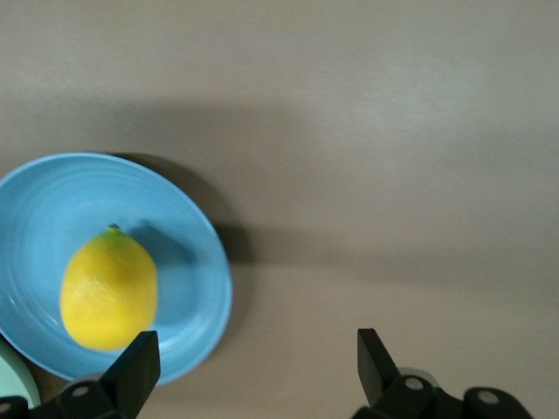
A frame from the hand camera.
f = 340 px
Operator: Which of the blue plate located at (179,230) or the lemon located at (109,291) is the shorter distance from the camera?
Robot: the lemon
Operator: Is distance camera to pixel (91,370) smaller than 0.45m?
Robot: yep
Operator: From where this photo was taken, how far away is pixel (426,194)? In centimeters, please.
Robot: 25cm
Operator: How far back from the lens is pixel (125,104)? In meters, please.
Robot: 0.24m
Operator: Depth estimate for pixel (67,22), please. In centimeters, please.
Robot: 23cm
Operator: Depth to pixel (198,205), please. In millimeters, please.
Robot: 263mm
